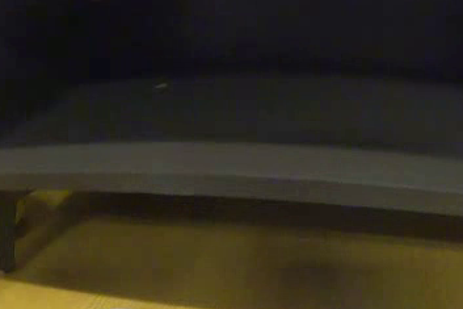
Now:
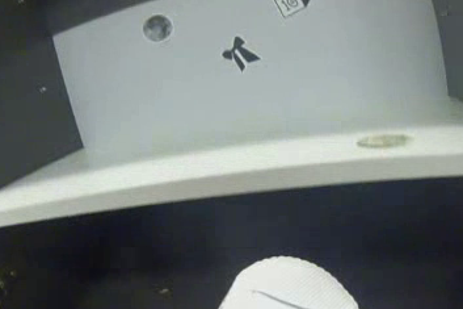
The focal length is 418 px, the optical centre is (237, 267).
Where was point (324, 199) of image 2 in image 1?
[381, 8]
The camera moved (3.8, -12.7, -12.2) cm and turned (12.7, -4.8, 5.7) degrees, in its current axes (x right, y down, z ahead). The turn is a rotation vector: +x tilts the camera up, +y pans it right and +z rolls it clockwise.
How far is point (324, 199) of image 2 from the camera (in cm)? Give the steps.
Match in image 1: (381, 8)
Lens distortion: too large to triangulate
Depth ≈ 47.4 cm
